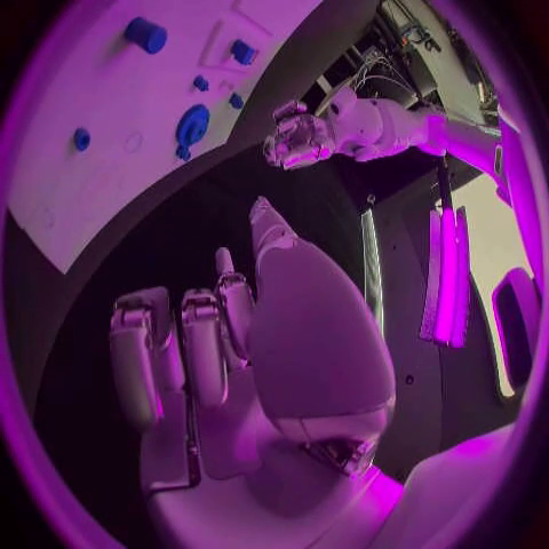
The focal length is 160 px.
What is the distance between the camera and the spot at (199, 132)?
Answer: It's about 19 centimetres away.
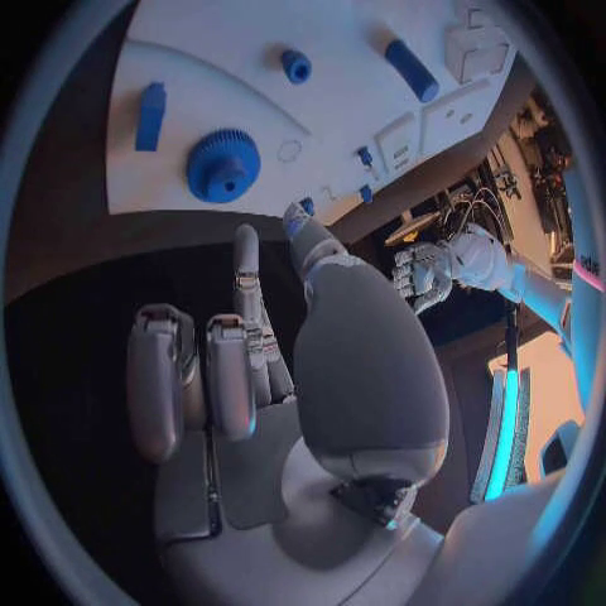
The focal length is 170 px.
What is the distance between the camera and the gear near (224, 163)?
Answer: It's about 10 centimetres away.
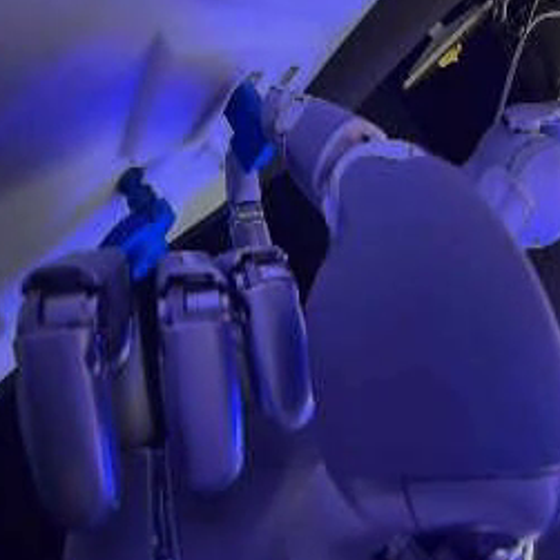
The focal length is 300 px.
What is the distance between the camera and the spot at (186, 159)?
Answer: It's about 17 centimetres away.
